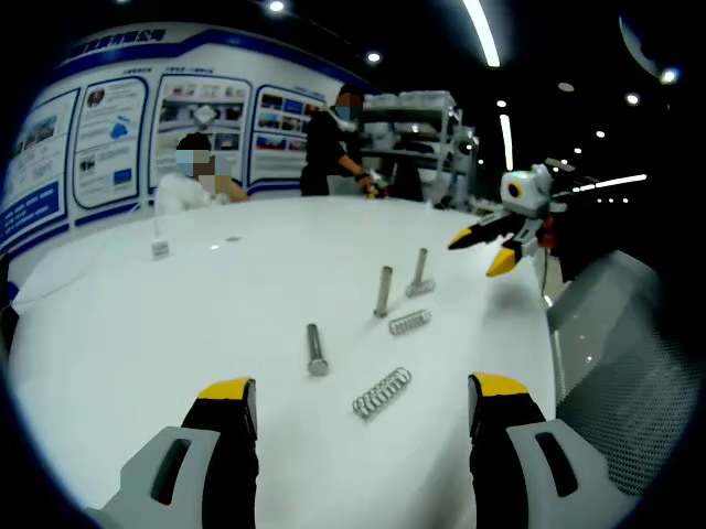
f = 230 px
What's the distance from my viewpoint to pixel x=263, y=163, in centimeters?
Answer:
206.9 cm
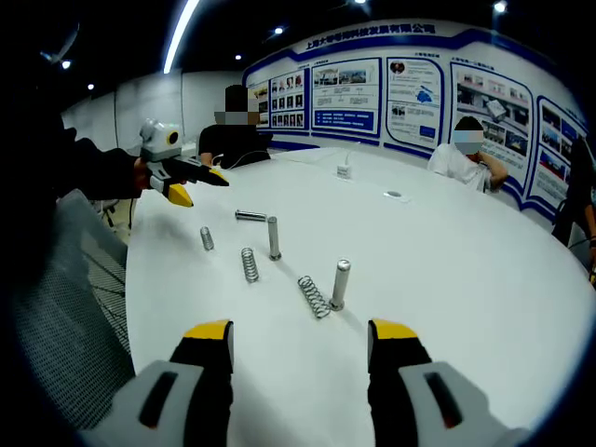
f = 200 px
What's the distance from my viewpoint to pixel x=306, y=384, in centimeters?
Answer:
11.9 cm
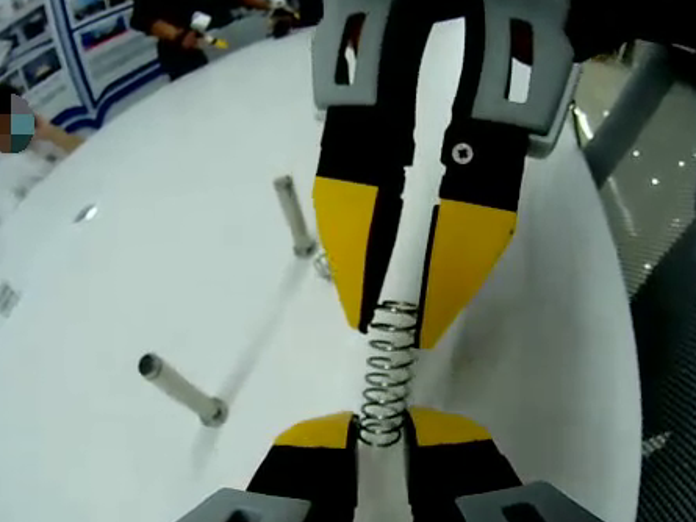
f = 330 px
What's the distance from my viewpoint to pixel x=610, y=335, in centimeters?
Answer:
14.1 cm
